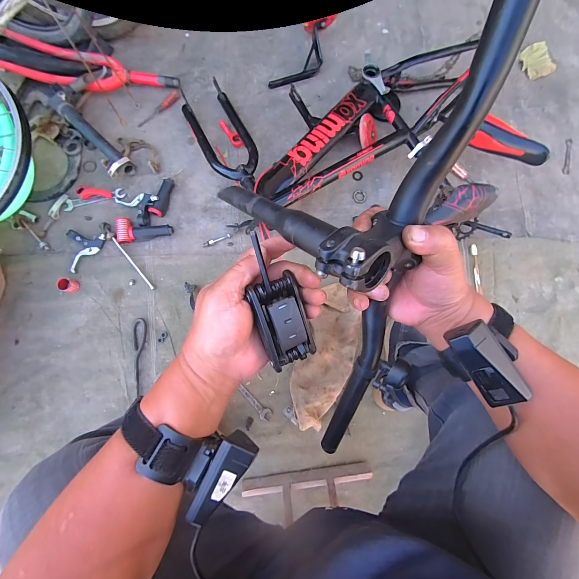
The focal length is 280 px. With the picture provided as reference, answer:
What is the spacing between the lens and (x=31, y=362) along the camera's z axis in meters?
0.68

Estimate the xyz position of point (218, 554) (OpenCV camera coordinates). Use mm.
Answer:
(-78, 291, 308)

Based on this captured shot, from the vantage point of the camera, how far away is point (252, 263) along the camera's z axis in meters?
0.25

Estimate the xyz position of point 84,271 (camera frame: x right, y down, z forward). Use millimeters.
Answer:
(-517, -44, 708)

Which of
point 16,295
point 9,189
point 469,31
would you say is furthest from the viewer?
point 469,31

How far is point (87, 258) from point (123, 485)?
0.67 meters

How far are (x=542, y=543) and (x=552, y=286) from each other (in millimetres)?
814

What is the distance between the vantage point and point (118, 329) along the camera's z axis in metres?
0.71

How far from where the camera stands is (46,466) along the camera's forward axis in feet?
0.90

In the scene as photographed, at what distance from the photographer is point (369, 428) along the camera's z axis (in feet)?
2.43

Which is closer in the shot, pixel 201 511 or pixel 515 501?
pixel 201 511

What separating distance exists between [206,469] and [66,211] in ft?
2.52

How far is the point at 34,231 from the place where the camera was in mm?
689

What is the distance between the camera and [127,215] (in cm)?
73.9

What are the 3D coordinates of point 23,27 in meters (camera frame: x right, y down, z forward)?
(-0.655, -0.645, 0.689)

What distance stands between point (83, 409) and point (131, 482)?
616 millimetres

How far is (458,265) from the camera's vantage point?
22.9 cm

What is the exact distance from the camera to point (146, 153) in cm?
75.0

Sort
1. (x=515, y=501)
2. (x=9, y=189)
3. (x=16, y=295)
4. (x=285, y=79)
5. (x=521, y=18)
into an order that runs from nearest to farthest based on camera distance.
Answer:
(x=521, y=18)
(x=515, y=501)
(x=9, y=189)
(x=16, y=295)
(x=285, y=79)

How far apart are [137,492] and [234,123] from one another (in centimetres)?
80.4

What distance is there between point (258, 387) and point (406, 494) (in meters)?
0.42

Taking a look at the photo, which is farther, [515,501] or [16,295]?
[16,295]

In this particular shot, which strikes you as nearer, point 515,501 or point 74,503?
point 74,503
